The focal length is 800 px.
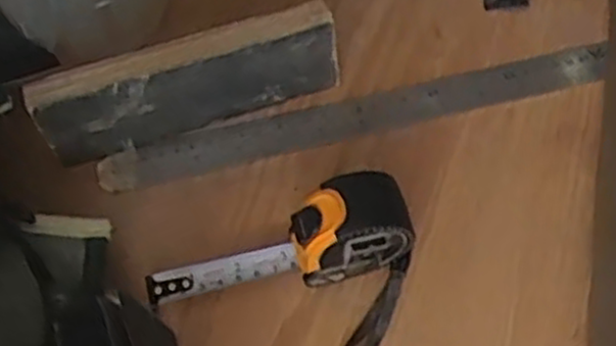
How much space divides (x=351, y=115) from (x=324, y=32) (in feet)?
0.188

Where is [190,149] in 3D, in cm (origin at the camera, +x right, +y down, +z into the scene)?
(-7.1, -1.4, 48.9)

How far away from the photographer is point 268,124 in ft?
1.628

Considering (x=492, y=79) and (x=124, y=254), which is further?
(x=492, y=79)

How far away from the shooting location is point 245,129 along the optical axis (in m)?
0.496

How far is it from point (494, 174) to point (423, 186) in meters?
0.043

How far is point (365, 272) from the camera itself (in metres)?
0.431

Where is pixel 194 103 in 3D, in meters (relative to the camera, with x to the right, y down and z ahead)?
(-0.067, -0.041, 0.478)

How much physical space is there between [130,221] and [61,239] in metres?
0.052

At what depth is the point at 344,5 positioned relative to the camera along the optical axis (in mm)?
539

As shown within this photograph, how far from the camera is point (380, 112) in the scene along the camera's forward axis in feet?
1.612

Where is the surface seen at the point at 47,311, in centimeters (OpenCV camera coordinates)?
(-12.3, 6.5, 38.1)

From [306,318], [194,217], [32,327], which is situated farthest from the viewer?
[194,217]

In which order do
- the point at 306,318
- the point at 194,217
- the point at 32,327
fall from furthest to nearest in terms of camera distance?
the point at 194,217 > the point at 306,318 > the point at 32,327

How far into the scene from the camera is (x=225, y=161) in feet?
1.589

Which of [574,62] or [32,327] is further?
[574,62]

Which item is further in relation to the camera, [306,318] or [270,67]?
[270,67]

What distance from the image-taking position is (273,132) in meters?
0.492

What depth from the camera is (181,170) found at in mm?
482

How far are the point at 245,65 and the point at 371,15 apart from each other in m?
0.113

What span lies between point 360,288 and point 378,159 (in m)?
0.081

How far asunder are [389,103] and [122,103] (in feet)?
0.523

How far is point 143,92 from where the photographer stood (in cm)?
45.7
